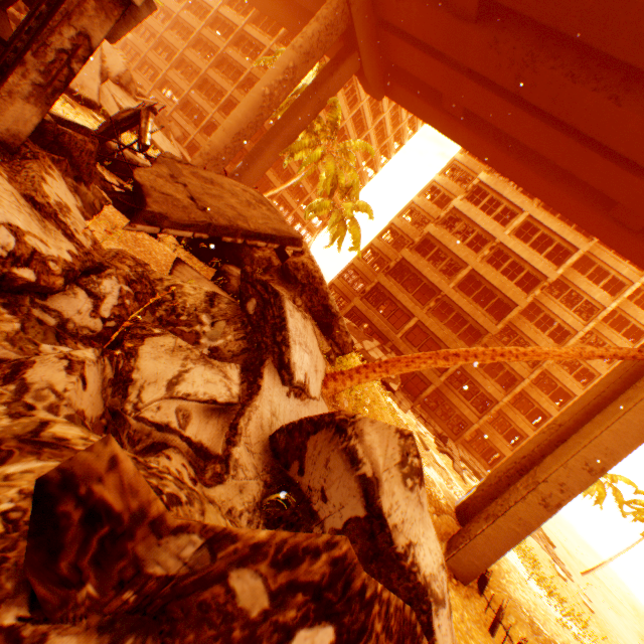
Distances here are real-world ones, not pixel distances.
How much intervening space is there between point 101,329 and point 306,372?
7.49 feet

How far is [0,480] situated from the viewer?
1206 mm

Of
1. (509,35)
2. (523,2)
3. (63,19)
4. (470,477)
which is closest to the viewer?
(63,19)

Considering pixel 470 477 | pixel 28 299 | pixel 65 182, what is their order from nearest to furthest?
pixel 28 299 < pixel 65 182 < pixel 470 477

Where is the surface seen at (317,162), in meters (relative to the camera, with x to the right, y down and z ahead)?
(-0.33, -11.62, 23.47)

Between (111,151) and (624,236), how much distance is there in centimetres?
2390

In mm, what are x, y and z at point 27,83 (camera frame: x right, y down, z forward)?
(-2978, -2418, 3258)

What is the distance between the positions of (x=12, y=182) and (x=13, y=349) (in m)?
1.86

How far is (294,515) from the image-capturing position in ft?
9.47

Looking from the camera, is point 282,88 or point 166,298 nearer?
point 166,298

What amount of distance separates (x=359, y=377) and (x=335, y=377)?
53cm

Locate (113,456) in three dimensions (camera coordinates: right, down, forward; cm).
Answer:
(-56, 36, 87)

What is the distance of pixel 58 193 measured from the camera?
11.7 feet

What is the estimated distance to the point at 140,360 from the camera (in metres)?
2.72

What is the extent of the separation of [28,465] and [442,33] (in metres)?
23.1

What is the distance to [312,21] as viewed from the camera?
18344 mm

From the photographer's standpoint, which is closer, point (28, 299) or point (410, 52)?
point (28, 299)

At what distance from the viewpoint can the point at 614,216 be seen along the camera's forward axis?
1758cm

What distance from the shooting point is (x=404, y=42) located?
759 inches

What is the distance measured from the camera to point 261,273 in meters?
8.90

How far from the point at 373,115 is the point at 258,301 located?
5434 cm

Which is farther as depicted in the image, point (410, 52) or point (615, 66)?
point (410, 52)

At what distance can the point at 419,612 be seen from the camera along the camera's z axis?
7.75 feet
